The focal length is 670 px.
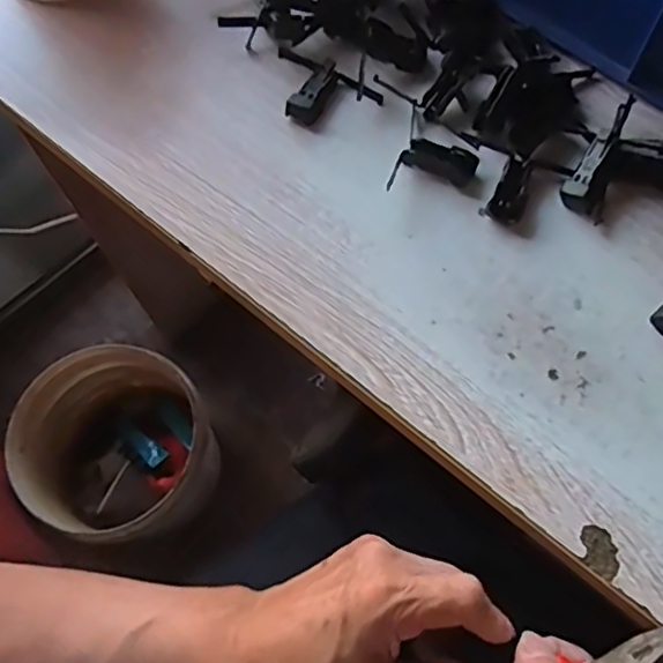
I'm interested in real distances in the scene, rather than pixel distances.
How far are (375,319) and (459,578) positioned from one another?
0.502 ft

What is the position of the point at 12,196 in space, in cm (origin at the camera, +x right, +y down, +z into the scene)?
(-57.4, -24.2, 121.1)

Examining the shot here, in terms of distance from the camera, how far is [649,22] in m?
0.41

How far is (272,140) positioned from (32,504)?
0.72m

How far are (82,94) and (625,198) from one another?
0.38 m

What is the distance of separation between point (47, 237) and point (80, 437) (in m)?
0.36

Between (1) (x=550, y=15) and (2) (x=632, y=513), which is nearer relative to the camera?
(2) (x=632, y=513)

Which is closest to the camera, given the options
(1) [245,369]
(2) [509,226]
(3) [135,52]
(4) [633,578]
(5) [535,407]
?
(4) [633,578]

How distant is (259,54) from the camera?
48.7 centimetres

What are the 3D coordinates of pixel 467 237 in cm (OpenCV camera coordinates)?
(8.5, -5.9, 42.4)

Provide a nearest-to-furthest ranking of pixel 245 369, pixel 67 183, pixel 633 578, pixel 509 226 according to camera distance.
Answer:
pixel 633 578 < pixel 509 226 < pixel 67 183 < pixel 245 369

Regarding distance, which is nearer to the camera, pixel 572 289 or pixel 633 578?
pixel 633 578

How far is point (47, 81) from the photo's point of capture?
0.48 metres

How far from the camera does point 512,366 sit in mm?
392

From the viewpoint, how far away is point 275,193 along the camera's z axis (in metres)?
0.44

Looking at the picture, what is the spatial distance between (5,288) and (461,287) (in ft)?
3.21

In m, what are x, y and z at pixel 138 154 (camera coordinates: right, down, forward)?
(-0.132, -0.121, 0.459)

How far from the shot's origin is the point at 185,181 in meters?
0.45

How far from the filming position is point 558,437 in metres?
0.38

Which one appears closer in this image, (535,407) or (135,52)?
(535,407)

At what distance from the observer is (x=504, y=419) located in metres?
0.38

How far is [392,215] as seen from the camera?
1.412ft

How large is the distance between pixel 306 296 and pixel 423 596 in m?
0.18
